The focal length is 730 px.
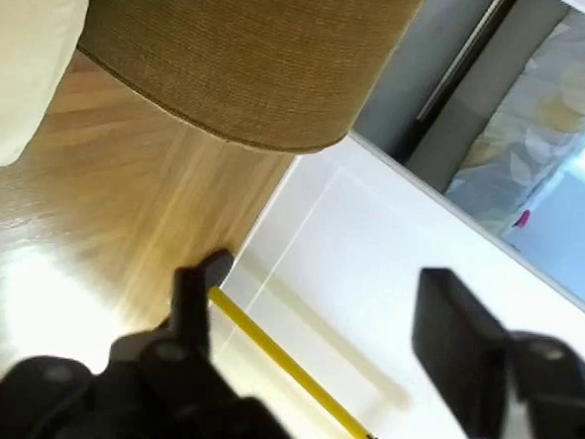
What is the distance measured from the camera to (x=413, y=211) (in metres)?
2.009

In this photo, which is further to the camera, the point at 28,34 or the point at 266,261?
the point at 266,261

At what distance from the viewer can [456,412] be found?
149 mm

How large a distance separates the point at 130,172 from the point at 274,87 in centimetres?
129.8

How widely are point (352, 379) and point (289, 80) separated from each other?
1799 millimetres

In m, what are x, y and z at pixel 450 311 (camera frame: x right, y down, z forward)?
(0.032, 0.019, 0.155)

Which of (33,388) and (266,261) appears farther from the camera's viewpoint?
(266,261)

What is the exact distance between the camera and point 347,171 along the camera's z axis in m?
2.129

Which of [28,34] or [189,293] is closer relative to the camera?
[189,293]

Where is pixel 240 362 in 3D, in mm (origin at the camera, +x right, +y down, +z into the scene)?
(-192, 516, 2616)

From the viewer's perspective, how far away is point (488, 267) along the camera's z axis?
1.886m

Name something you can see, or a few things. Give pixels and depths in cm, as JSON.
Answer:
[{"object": "yellow strip", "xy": [299, 373], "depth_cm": 245.9}]

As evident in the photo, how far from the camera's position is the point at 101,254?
2.055m

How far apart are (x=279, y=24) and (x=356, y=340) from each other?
1752mm

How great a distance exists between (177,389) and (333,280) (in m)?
2.189

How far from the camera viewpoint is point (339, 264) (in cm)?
225.0

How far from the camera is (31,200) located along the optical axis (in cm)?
166.7

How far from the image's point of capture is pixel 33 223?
173.0cm
